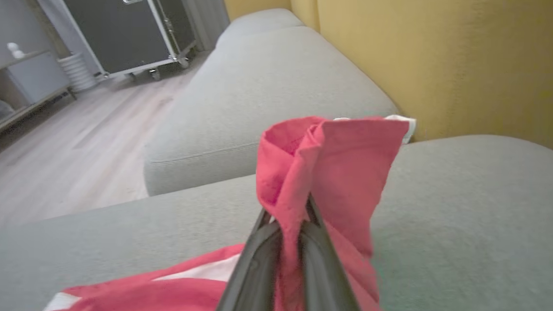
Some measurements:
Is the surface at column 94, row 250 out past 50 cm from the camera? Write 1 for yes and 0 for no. 0
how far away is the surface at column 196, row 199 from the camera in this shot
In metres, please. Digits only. 0.305
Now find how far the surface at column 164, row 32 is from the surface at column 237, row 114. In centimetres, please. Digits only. 209.8
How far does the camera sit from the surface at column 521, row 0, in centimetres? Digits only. 29.4
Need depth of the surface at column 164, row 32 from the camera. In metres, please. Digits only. 2.157
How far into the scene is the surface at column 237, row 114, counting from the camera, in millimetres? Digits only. 518
